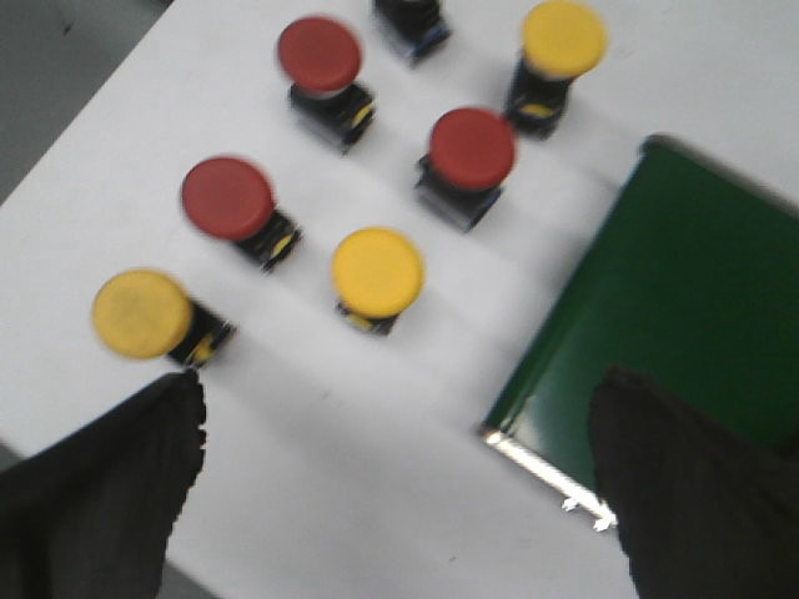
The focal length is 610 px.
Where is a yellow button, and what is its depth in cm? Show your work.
Location: (142, 311)
Edges: (109, 281), (175, 346)
Size in the image = √((175 − 109)² + (346 − 281)²) = 93 px
Real size ≈ 3.7 cm
Depth = focal length × real size ÷ size in the image = 610 × 3.7 ÷ 93 = 24.3 cm
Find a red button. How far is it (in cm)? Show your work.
Location: (472, 142)
Edges: (430, 149), (514, 149)
Size in the image = 514 − 430 = 84 px
Real size ≈ 3.6 cm
Depth = focal length × real size ÷ size in the image = 610 × 3.6 ÷ 84 = 26.1 cm
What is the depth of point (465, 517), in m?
0.299
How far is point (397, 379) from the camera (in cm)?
31.2
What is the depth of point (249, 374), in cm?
31.1
